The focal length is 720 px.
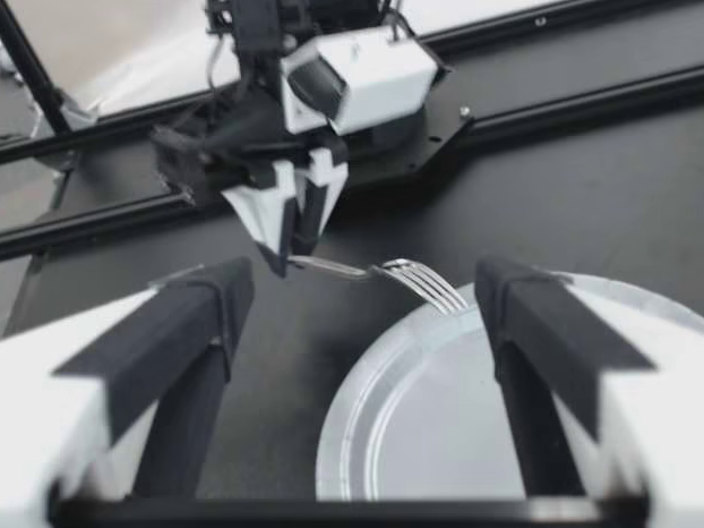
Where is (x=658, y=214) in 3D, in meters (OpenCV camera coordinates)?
(0.226, -0.036, 0.534)

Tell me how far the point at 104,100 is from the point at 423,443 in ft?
1.938

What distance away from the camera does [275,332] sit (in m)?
0.534

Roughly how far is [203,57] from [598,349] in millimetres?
840

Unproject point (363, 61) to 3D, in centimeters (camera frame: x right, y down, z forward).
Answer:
(0.6, -10.7, 38.1)

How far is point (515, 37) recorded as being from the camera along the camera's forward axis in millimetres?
758

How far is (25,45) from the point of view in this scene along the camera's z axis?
0.732 meters

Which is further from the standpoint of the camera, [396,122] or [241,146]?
[396,122]

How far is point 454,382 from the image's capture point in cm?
46.3

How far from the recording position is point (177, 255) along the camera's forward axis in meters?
0.626

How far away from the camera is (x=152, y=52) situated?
847 mm

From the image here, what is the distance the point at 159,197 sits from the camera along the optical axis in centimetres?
66.4

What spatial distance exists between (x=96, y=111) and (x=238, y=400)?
0.466 metres

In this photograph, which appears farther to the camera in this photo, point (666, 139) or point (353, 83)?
point (666, 139)

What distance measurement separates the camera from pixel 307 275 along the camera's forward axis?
57.0 cm

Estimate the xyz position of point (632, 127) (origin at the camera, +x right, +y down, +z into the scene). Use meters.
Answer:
(0.237, -0.116, 0.613)

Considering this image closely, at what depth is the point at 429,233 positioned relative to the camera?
0.573 meters

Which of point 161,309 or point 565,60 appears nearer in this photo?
point 161,309

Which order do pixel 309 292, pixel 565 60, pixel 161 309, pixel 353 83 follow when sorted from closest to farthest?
1. pixel 161 309
2. pixel 353 83
3. pixel 309 292
4. pixel 565 60

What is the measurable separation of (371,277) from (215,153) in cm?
19.4

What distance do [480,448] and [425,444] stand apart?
0.033 m

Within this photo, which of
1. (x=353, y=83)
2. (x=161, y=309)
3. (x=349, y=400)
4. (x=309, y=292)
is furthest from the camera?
(x=309, y=292)

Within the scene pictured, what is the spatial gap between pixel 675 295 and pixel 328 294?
24.2 centimetres
